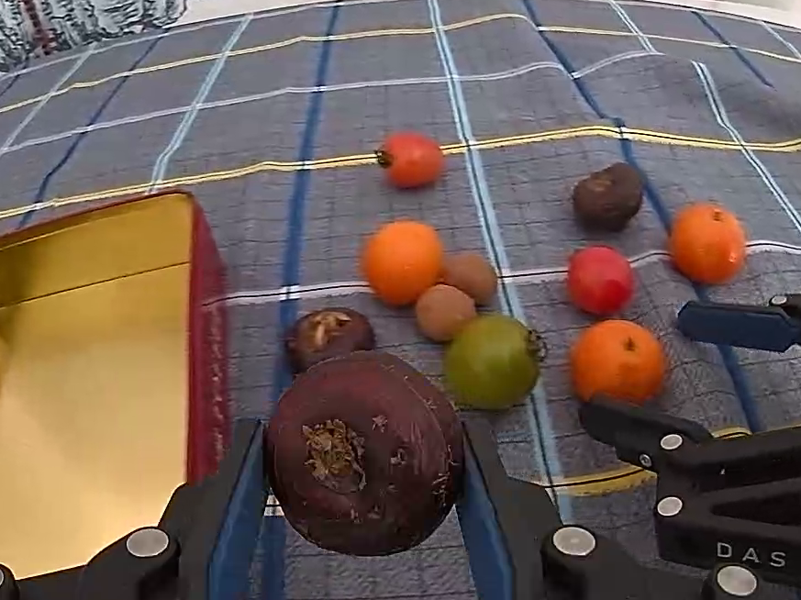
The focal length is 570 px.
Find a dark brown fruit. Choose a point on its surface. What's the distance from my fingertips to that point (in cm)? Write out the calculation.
Where the fingertips would meet: pixel (360, 438), depth ≈ 13.1 cm
Dark brown fruit: pixel (362, 435), depth ≈ 9.8 cm
Ahead = object depth - fingertip depth = 9.8 - 13.1 = -3.3 cm
Right of the fingertips ≈ 0.1 cm
Down from the fingertips ≈ -0.9 cm
Total distance = √(ahead² + right² + down²) = √((-3.3)² + 0.1² + (-0.9)²) = 3.4 cm
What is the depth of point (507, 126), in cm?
36.0
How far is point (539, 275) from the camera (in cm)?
26.6
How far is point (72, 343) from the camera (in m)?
0.27
